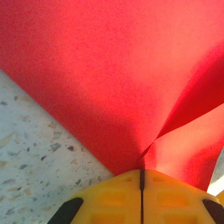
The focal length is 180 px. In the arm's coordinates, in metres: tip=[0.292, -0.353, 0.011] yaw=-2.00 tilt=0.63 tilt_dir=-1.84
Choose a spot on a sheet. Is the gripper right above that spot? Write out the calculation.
Sheet: at (130, 70)
Where the gripper would land: (140, 177)
Error right in the picture ~ -0.004 m
Error up in the picture ~ 0.055 m
Picture right, in the arm's axes = (cos(yaw), sin(yaw)) = (cos(-2.00), sin(-2.00)) = (-0.416, -0.909)
Picture up, in the arm's axes = (-sin(yaw), cos(yaw)) = (0.909, -0.416)
Move = error right * picture right + error up * picture up = -0.004 * (-0.416, -0.909) + 0.055 * (0.909, -0.416) = (0.052, -0.019) m
Goal = tip + move = (0.292, -0.353) + (0.052, -0.019) = (0.344, -0.372) m
Length of the move = sqrt(0.052**2 + (-0.019)**2) = 0.055 m
Lined up (within 0.02 m)? 0.055 >= 0.02, so no
